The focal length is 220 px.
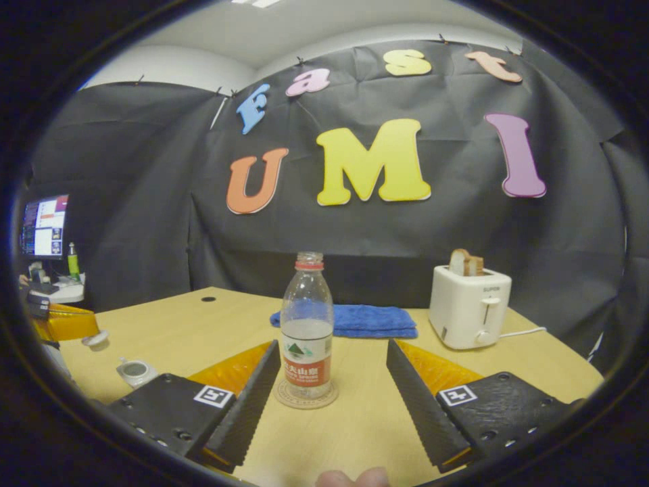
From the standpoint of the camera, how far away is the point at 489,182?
45.4 centimetres

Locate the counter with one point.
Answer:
(509, 352)

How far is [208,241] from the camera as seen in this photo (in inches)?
40.48

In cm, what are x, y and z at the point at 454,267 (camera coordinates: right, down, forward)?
(31.4, 6.5, 45.2)

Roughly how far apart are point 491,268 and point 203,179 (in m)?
1.453

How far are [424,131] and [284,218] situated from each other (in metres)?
0.604

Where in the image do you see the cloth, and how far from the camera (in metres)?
(367, 320), 0.484 metres

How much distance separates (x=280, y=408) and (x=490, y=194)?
2.334 feet

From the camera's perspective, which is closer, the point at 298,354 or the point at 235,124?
the point at 298,354

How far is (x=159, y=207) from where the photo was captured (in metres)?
0.942

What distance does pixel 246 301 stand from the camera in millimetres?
732

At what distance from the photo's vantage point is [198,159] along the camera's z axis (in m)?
1.149

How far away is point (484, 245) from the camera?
482mm

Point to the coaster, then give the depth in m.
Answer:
[306, 398], 0.223 m

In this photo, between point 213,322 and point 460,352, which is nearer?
point 460,352

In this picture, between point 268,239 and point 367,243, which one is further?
point 268,239

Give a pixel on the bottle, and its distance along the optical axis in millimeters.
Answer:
(306, 331), 218 millimeters

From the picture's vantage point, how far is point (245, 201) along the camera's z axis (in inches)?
35.90

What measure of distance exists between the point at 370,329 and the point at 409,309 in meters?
0.233

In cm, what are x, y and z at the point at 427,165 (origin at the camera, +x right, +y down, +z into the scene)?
(30.4, -26.7, 55.4)

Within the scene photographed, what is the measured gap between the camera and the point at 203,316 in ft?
1.746
